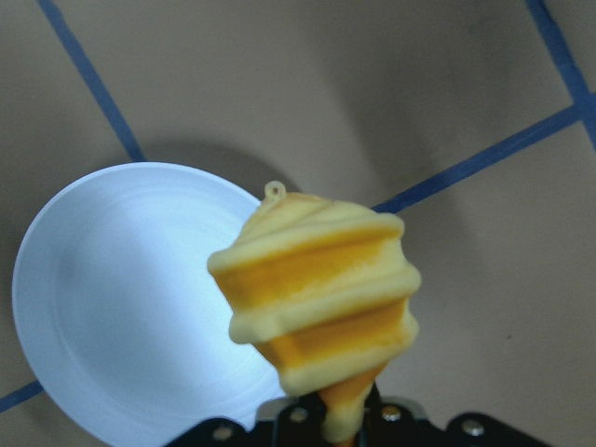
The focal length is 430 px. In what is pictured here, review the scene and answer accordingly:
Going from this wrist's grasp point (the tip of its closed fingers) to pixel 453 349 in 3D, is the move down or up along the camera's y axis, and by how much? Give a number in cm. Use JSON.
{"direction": "down", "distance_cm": 2.4}

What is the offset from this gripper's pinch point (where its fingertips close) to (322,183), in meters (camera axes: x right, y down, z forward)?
(0.002, -0.082, 0.105)

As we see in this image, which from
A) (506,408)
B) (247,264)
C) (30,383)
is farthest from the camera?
(30,383)

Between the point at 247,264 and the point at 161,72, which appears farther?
the point at 161,72

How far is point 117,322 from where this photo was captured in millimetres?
296

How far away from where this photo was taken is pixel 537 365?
27.5cm

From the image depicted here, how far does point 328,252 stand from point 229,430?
2.05 inches

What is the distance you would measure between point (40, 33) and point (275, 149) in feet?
0.528

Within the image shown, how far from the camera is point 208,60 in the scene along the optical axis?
0.257m

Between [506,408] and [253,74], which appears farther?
[506,408]

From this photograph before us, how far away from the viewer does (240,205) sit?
0.842 ft

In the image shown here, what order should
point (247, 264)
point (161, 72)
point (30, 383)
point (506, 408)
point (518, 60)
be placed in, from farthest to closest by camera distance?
point (30, 383)
point (506, 408)
point (161, 72)
point (518, 60)
point (247, 264)

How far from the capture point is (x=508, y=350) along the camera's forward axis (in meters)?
0.275

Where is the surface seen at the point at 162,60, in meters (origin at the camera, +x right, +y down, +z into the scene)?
(-0.082, -0.098, 0.260)

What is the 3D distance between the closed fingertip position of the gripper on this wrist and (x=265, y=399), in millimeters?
153

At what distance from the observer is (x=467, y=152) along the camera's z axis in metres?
0.252

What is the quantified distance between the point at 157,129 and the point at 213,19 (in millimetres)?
74

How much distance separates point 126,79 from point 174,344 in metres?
0.175

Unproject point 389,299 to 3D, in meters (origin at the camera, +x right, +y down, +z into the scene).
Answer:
(0.026, 0.022, 0.125)

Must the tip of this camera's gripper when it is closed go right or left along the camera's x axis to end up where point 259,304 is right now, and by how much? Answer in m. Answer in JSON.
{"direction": "left", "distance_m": 0.023}

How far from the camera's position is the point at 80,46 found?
26.3 cm

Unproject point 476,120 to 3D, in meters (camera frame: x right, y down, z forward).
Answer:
(0.101, -0.059, 0.248)

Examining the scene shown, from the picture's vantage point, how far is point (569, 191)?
0.251 metres

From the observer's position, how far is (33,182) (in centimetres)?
28.5

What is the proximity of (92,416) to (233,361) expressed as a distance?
0.100 metres

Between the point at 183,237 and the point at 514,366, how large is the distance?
8.96 inches

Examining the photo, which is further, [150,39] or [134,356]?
[134,356]
